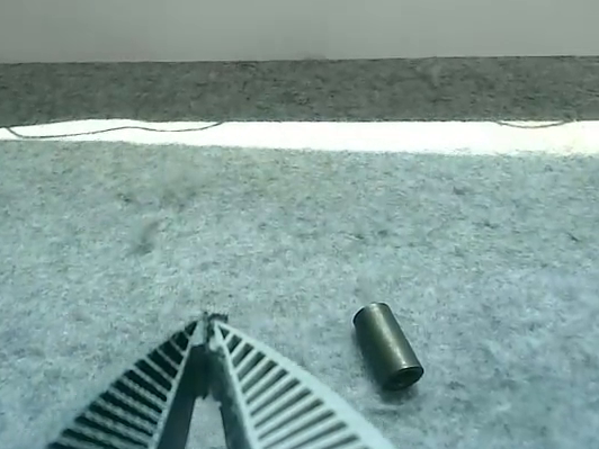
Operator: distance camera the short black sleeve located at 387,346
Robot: The distance between the lens and the short black sleeve located at 387,346 is 21 centimetres.
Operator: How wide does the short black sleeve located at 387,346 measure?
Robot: Width-wise, the short black sleeve located at 387,346 comes in at 2 centimetres.
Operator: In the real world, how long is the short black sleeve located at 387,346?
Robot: The maximum extent of the short black sleeve located at 387,346 is roughly 4 centimetres.
